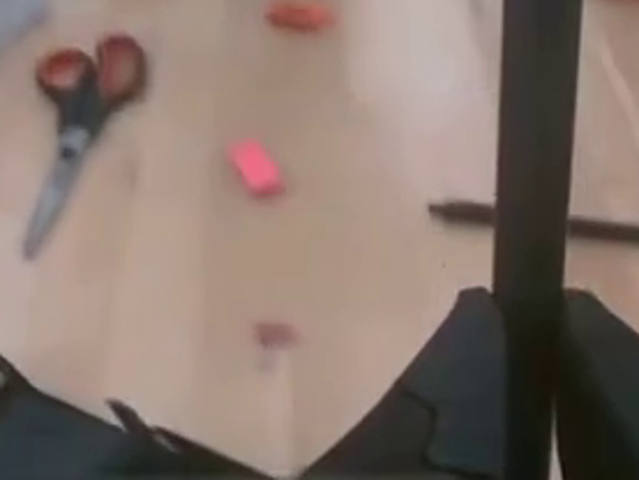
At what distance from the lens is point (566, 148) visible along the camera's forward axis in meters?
0.089

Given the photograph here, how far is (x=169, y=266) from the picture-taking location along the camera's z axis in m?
0.450

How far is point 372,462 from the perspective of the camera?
6.0 cm

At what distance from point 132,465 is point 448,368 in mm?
322

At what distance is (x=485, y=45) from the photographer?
20.92 inches

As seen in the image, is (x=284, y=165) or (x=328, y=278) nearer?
(x=328, y=278)

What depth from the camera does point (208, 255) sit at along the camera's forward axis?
1.476ft

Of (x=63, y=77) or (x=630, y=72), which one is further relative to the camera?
(x=63, y=77)

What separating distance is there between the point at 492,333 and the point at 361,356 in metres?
0.311

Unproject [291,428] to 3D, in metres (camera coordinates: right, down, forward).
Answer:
(-0.011, 0.091, 0.374)

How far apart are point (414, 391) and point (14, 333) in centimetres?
40.4

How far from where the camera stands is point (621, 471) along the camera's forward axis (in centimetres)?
6.6

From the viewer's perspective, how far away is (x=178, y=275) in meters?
0.444

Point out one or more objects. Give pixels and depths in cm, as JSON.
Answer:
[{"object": "black pen", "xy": [534, 72], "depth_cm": 8.5}]

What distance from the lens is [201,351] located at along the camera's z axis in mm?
410

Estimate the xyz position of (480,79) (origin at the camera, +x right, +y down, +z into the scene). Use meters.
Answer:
(0.114, -0.113, 0.509)

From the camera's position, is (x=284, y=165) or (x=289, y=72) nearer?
(x=284, y=165)

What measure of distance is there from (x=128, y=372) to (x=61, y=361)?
1.49 inches
